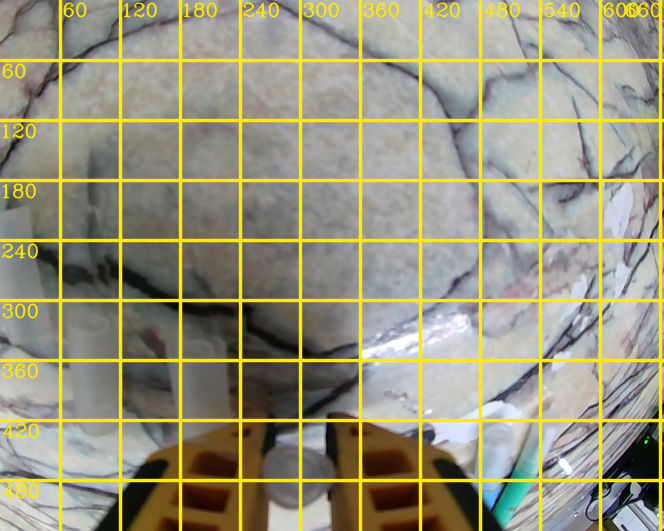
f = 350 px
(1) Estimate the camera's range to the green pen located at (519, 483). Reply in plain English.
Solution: The green pen located at (519, 483) appears at a camera distance of 12.0 cm.
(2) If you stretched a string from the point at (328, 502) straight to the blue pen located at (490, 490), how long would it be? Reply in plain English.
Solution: The point at (328, 502) and the blue pen located at (490, 490) sit about 7.7 cm from each other.
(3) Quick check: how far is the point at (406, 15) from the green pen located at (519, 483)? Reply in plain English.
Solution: distance from the point at (406, 15) to the green pen located at (519, 483) is roughly 21.1 cm
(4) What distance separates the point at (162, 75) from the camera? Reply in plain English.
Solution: From the viewpoint of this photo, the point at (162, 75) is 7.0 cm away.
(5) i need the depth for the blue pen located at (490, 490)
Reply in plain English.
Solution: In camera coordinates, the blue pen located at (490, 490) has a depth of 10.9 cm.
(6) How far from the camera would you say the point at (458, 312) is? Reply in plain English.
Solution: The estimated depth of the point at (458, 312) from the camera is 9.6 cm.
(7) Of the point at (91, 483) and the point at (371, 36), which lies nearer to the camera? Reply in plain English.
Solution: Of the point at (91, 483) and the point at (371, 36), nearest the camera position is the point at (371, 36).
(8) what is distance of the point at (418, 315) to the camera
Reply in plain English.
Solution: The depth of the point at (418, 315) is 9.4 cm.
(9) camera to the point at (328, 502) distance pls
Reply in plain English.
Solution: In this image, the depth of the point at (328, 502) is roughly 11.1 cm.
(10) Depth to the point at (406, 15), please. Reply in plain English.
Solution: The distance between the camera and the point at (406, 15) comes out to 7.4 cm.
